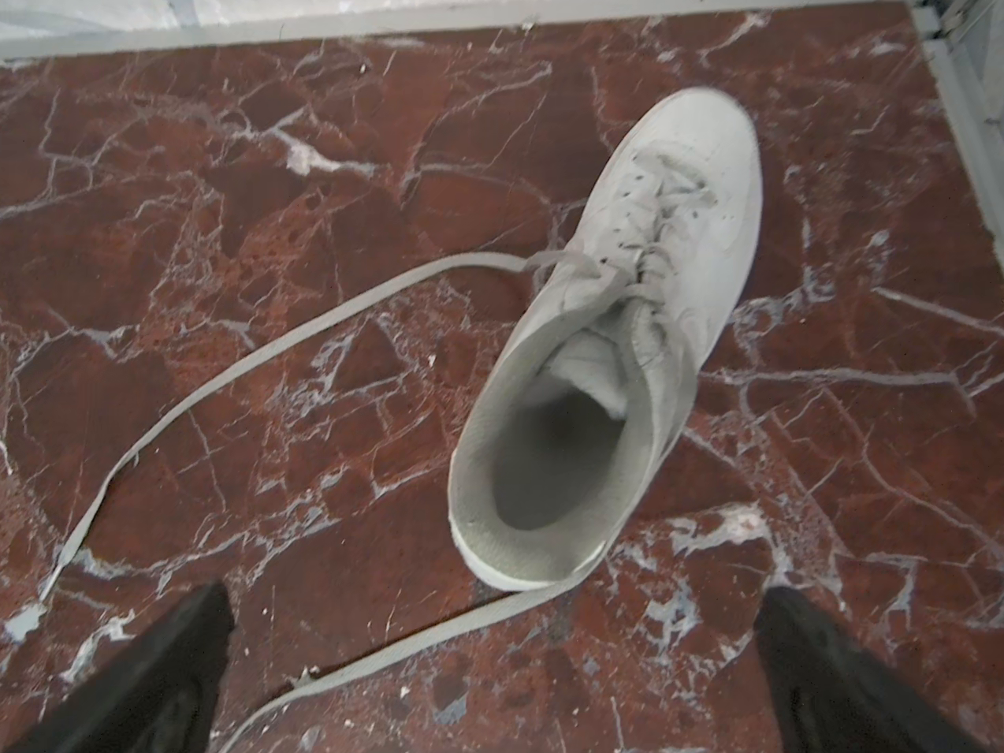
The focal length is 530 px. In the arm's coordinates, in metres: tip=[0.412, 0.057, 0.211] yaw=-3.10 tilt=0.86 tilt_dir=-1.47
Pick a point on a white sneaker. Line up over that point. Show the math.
White sneaker: pixel (587, 397)
Where the gripper would land: (501, 576)
Gap right in the picture: about 0.040 m
Gap up in the picture: about 0.070 m
Picture right, in the arm's axes = (cos(yaw), sin(yaw)) = (cos(-3.10), sin(-3.10)) = (-0.999, -0.042)
Picture up, in the arm's axes = (-sin(yaw), cos(yaw)) = (0.042, -0.999)
Move = gap right * picture right + gap up * picture up = 0.040 * (-0.999, -0.042) + 0.070 * (0.042, -0.999) = (-0.037, -0.072) m
New position = tip + move = (0.412, 0.057) + (-0.037, -0.072) = (0.375, -0.015) m
Distance to move = sqrt((-0.037)^2 + (-0.072)^2) = 0.081 m
Lined up before the move (within 0.02 m)? 0.081 >= 0.02, so no
